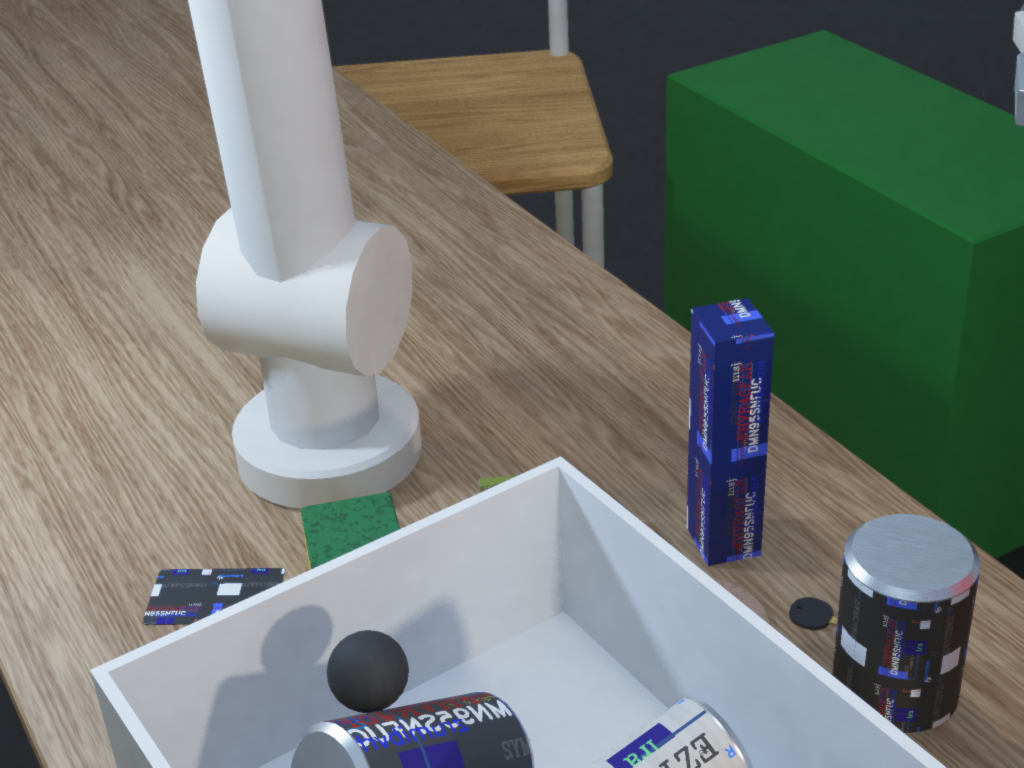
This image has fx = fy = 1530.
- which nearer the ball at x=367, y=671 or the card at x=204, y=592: ball
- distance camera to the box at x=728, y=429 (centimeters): 95.5
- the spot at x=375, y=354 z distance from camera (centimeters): 104.6
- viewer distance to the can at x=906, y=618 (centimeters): 83.2
